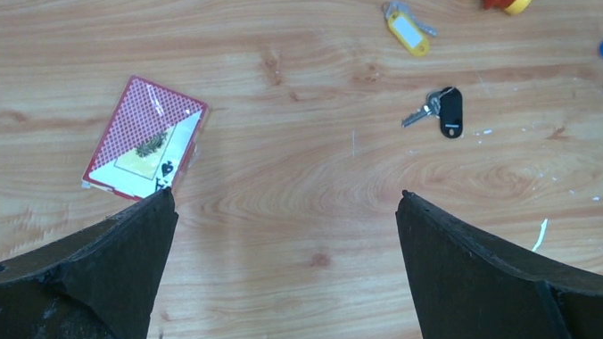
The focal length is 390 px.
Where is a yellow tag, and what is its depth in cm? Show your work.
Pixel: (401, 26)
Edge pixels: (391, 14), (426, 53)
Size in pixels = √((426 - 391)² + (53 - 14)²) = 52 px
Physical size ≈ 4.9 cm
Distance from the camera = focal length × physical size / size in pixels = 390 × 4.9 / 52 = 36.8 cm
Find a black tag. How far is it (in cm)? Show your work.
Pixel: (451, 124)
Edge pixels: (451, 87), (451, 137)
Size in pixels = 137 - 87 = 50 px
Physical size ≈ 4.6 cm
Distance from the camera = focal length × physical size / size in pixels = 390 × 4.6 / 50 = 35.9 cm
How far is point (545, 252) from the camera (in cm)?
35.1
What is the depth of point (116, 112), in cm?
29.6
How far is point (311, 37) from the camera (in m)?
0.35
